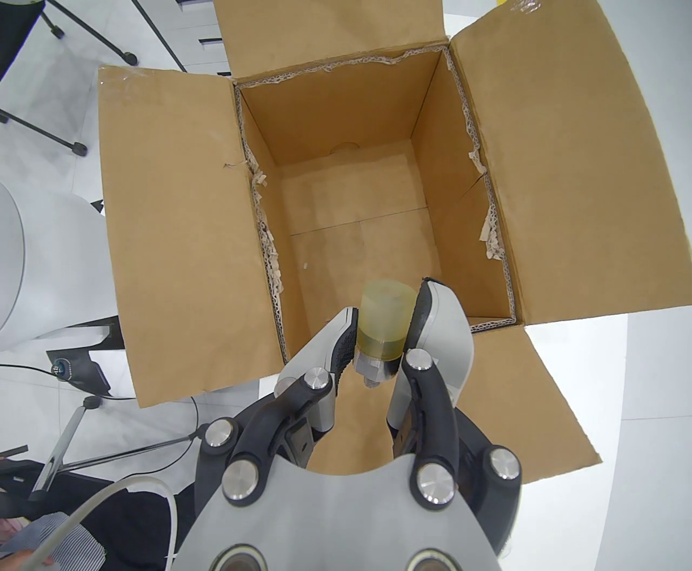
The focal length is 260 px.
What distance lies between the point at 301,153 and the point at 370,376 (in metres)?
0.375

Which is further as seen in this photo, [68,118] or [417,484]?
[68,118]

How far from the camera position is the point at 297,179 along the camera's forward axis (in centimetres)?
40.6

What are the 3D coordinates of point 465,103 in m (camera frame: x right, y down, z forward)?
(0.125, -0.188, 0.251)

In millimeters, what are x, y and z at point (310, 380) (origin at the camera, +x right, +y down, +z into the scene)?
(-10, 30, 85)

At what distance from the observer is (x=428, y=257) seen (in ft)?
1.320

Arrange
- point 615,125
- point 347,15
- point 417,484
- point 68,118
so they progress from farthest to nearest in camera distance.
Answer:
point 68,118
point 347,15
point 615,125
point 417,484

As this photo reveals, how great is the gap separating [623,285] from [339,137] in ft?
1.189

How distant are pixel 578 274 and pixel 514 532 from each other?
432mm

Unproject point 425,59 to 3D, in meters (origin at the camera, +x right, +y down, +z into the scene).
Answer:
(0.091, -0.253, 0.268)

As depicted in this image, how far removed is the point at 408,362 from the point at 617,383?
20.90 inches

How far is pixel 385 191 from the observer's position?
1.333 ft

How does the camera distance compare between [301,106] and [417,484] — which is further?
[301,106]

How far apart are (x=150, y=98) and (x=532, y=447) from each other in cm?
43.5

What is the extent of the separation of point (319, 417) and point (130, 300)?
0.197m

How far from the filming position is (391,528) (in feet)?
0.158

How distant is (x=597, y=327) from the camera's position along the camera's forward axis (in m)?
0.391

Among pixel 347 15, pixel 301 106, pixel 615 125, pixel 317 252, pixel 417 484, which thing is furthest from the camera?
pixel 317 252

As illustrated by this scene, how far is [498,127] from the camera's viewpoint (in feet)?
0.767

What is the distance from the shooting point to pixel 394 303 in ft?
0.347

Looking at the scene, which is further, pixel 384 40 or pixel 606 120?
pixel 384 40

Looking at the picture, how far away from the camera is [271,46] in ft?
0.823

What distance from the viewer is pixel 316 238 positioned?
40.3cm
